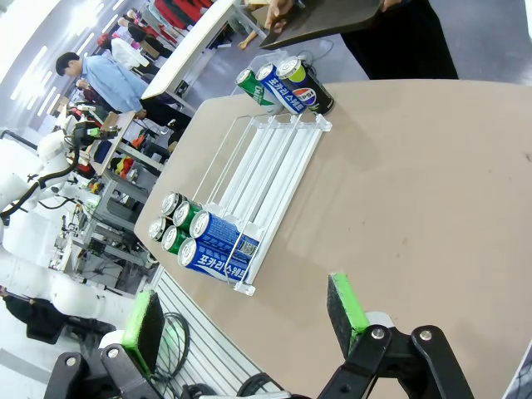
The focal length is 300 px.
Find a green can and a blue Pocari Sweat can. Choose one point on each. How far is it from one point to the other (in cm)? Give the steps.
Green can: at (174, 237), depth ~ 55.0 cm
Blue Pocari Sweat can: at (219, 233), depth ~ 51.0 cm
Offset across the image ~ 9.2 cm
Depth offset = 55.0 - 51.0 = 4.0 cm
Total distance = sqrt(offset across the image**2 + depth offset**2) = sqrt(9.2**2 + 4.0**2) = 10.0 cm
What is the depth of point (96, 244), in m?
2.434
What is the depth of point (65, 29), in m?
3.450
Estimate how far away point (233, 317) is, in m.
0.562
